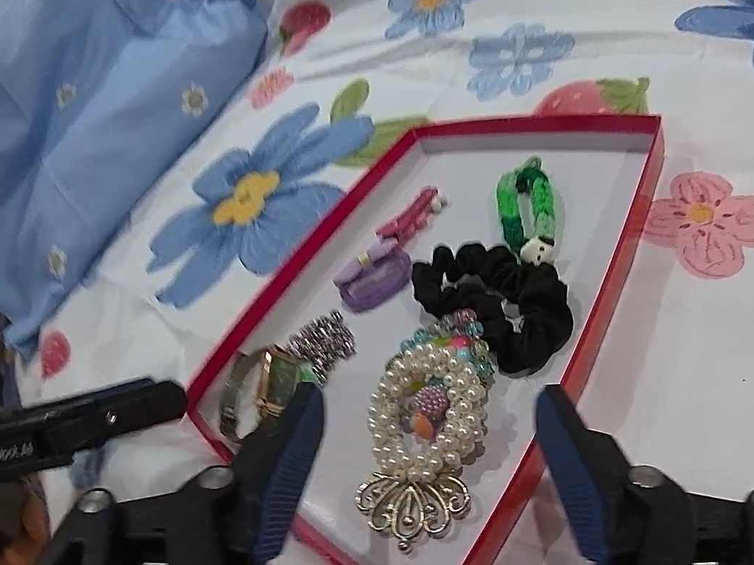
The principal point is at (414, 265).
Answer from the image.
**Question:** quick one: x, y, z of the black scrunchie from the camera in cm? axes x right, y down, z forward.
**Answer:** (4.9, 0.5, 19.9)

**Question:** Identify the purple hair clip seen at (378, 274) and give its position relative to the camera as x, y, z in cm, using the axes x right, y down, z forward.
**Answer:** (-2.9, -0.1, 27.4)

